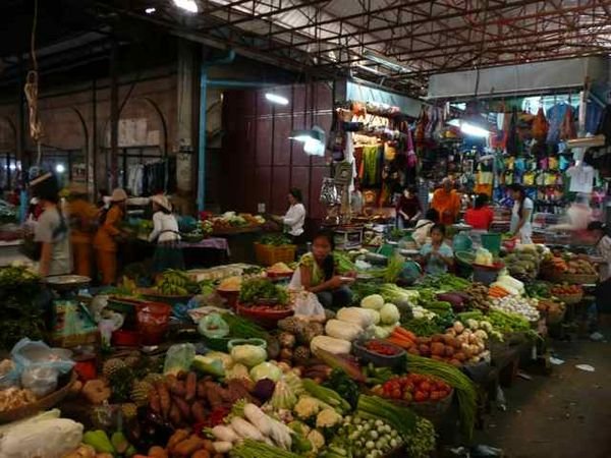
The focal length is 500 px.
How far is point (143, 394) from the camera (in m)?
2.883
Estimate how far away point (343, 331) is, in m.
3.961
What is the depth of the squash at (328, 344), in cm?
376.2
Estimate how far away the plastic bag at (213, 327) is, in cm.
379.7
